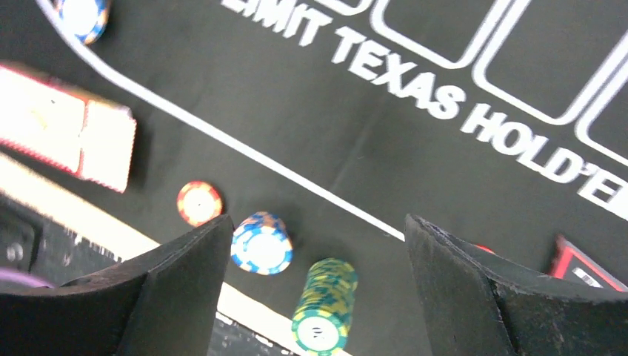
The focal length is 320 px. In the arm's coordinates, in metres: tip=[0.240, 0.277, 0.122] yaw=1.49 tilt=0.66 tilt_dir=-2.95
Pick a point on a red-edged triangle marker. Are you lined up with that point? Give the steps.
Red-edged triangle marker: at (585, 267)
Spot straight below the gripper: (345, 189)
Offset right in the picture ≈ 0.178 m
Offset up in the picture ≈ -0.050 m
Picture right, in the arm's axes = (cos(yaw), sin(yaw)) = (cos(1.49), sin(1.49)) = (0.081, 0.997)
Picture up, in the arm's axes = (-sin(yaw), cos(yaw)) = (-0.997, 0.081)
Move = offset right * picture right + offset up * picture up = 0.178 * (0.081, 0.997) + (-0.050) * (-0.997, 0.081) = (0.064, 0.173) m
New position = tip + move = (0.240, 0.277) + (0.064, 0.173) = (0.304, 0.450) m
Length of the move = sqrt(0.064^2 + 0.173^2) = 0.184 m
Lined up (within 0.02 m)? 0.184 >= 0.02, so no
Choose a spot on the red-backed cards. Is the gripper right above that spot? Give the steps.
Red-backed cards: at (70, 126)
Spot straight below the gripper: (345, 189)
Offset right in the picture ≈ -0.226 m
Offset up in the picture ≈ 0.051 m
Picture right, in the arm's axes = (cos(yaw), sin(yaw)) = (cos(1.49), sin(1.49)) = (0.081, 0.997)
Picture up, in the arm's axes = (-sin(yaw), cos(yaw)) = (-0.997, 0.081)
Move = offset right * picture right + offset up * picture up = -0.226 * (0.081, 0.997) + 0.051 * (-0.997, 0.081) = (-0.069, -0.221) m
New position = tip + move = (0.240, 0.277) + (-0.069, -0.221) = (0.171, 0.056) m
Length of the move = sqrt((-0.069)^2 + (-0.221)^2) = 0.232 m
Lined up (within 0.02 m)? 0.232 >= 0.02, so no
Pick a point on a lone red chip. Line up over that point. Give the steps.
Lone red chip: at (198, 202)
Spot straight below the gripper: (345, 189)
Offset right in the picture ≈ -0.124 m
Offset up in the picture ≈ -0.014 m
Picture right, in the arm's axes = (cos(yaw), sin(yaw)) = (cos(1.49), sin(1.49)) = (0.081, 0.997)
Picture up, in the arm's axes = (-sin(yaw), cos(yaw)) = (-0.997, 0.081)
Move = offset right * picture right + offset up * picture up = -0.124 * (0.081, 0.997) + (-0.014) * (-0.997, 0.081) = (0.004, -0.125) m
New position = tip + move = (0.240, 0.277) + (0.004, -0.125) = (0.244, 0.152) m
Length of the move = sqrt(0.004^2 + (-0.125)^2) = 0.125 m
Lined up before the move (within 0.02 m)? 0.125 >= 0.02, so no
